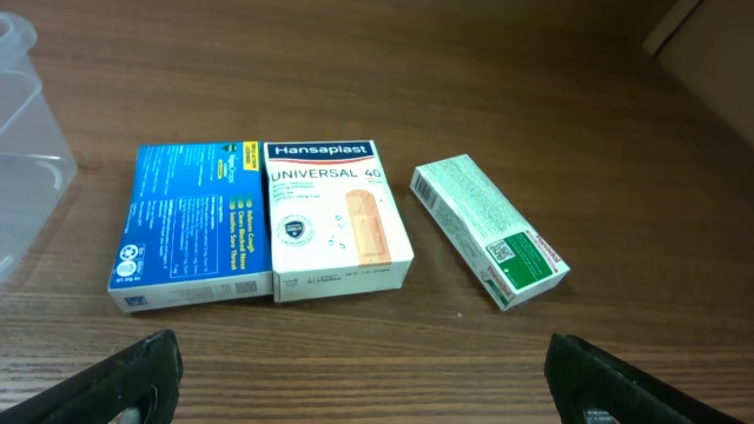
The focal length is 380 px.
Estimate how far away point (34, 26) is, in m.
0.373
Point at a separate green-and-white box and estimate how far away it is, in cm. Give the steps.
Pixel: (489, 231)
Edge pixels: (457, 249), (513, 205)
Size in pixels = sqrt((513 - 457)^2 + (249 - 205)^2) = 71 px
Real size: about 5.3 cm
Distance = focal length * real size / size in pixels = 380 * 5.3 / 71 = 28.4 cm
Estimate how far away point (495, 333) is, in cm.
24.4
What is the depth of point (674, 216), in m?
0.353
